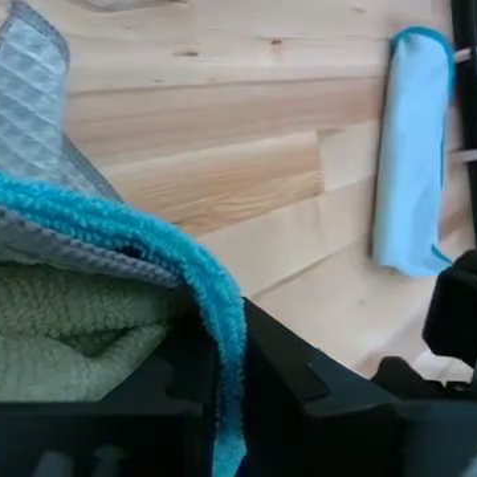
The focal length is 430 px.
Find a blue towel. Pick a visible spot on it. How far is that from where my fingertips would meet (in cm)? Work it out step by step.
Where the fingertips would meet: at (220, 317), depth ≈ 11.0 cm
Blue towel: at (410, 176), depth ≈ 35.6 cm
Forward = object depth − fingertip depth = 35.6 − 11.0 = 24.6 cm
Right of the fingertips ≈ 18.2 cm
Down from the fingertips ≈ -7.4 cm
Total distance = √(forward² + right² + down²) = √(24.6² + 18.2² + (-7.4)²) = 31.5 cm
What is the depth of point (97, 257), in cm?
8.3
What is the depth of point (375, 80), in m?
0.347
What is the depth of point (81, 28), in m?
0.183
